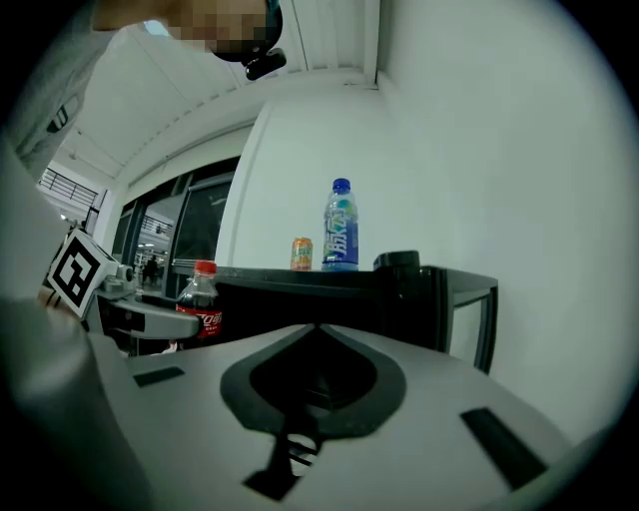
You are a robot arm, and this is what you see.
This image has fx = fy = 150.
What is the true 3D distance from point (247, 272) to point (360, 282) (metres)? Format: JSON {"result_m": 0.182}
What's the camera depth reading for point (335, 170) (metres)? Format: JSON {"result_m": 0.735}
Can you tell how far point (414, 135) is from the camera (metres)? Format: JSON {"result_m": 0.586}
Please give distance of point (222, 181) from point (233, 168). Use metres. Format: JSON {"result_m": 0.186}
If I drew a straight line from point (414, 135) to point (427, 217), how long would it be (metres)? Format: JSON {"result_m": 0.449}
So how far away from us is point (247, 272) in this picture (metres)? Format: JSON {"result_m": 0.234}
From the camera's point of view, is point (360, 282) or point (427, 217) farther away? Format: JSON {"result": "point (427, 217)"}
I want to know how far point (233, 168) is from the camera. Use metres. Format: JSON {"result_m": 1.206}
